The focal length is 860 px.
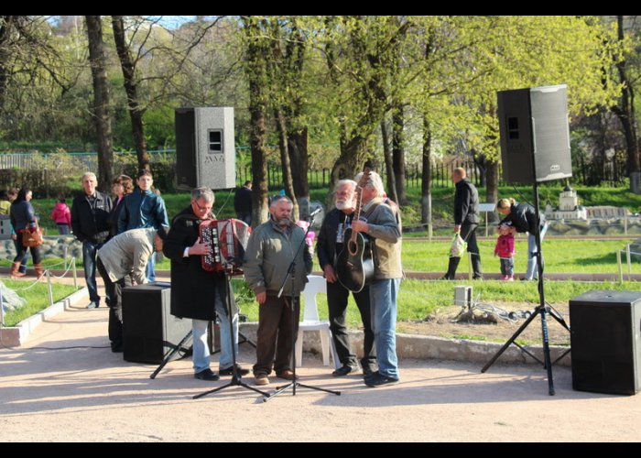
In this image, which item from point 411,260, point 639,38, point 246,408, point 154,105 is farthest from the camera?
point 639,38

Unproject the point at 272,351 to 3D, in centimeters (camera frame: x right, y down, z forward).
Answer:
(-46, 117, 823)

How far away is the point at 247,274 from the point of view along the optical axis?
7.92 metres

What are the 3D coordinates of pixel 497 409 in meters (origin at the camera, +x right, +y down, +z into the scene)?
(1.43, 1.46, 6.93)

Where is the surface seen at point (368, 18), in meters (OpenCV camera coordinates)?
(1.12, -4.89, 20.02)

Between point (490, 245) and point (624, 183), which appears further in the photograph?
point (624, 183)

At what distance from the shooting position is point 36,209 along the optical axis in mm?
32031

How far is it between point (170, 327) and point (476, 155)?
26.5 metres

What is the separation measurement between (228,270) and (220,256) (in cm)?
17

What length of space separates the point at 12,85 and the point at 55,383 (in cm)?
1342

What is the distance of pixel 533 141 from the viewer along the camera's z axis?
26.2 feet

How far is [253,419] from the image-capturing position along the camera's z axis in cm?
691

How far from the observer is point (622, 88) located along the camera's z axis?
32625mm

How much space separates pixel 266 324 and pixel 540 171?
298 cm

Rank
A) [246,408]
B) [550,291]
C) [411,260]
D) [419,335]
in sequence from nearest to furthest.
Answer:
[246,408] < [419,335] < [550,291] < [411,260]

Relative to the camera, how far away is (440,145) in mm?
36812

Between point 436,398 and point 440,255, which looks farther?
point 440,255

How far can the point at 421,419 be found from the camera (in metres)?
6.72

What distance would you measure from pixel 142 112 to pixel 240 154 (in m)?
13.9

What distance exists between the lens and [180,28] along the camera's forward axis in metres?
25.4

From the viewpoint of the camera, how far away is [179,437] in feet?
21.0

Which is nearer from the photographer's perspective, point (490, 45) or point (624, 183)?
point (490, 45)

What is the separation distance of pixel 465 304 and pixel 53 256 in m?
12.8
